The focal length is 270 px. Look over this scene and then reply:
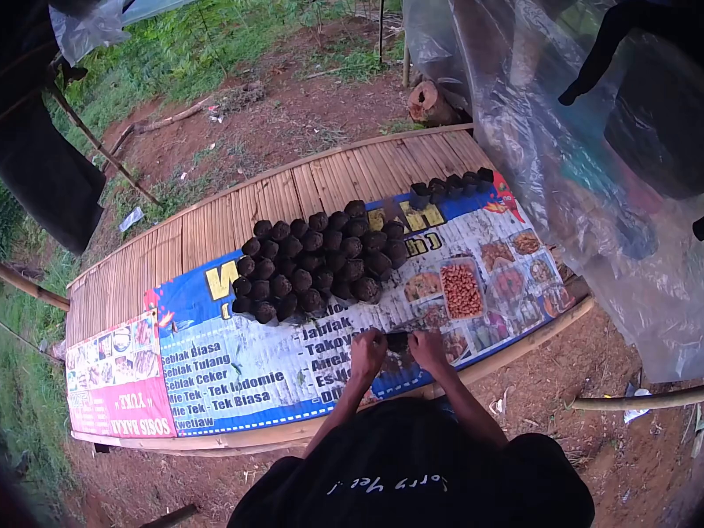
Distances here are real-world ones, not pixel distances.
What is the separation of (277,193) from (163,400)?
84.6 cm

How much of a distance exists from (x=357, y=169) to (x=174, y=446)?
117.8cm

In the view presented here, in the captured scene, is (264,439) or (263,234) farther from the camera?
(263,234)

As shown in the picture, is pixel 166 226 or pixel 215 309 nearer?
pixel 215 309

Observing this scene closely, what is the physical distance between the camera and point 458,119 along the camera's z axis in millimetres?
1122

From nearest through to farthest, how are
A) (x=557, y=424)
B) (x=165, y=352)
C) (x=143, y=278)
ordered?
(x=165, y=352), (x=143, y=278), (x=557, y=424)

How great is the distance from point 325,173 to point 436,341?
683 mm

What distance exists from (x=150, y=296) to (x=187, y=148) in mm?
2995

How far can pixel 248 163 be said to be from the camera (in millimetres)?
2356

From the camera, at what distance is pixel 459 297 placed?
2.240 ft

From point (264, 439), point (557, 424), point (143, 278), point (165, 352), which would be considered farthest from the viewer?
point (557, 424)

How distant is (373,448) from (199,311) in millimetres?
715

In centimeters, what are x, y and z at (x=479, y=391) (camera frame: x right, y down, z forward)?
(71.3, 72.3, 128.6)

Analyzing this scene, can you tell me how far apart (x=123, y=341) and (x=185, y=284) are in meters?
0.424

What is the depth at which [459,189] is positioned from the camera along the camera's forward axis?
79.1 cm

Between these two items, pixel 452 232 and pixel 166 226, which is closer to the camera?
pixel 452 232

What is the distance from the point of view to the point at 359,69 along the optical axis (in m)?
3.016

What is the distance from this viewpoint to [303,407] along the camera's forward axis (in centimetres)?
64.2

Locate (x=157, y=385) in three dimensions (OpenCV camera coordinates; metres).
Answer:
(-0.692, 0.425, 0.696)

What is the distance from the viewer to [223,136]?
2722 millimetres

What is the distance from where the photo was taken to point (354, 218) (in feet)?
2.517

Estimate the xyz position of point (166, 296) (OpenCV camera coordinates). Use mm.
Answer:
(-686, 119, 822)

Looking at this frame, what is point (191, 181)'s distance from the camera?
8.192ft
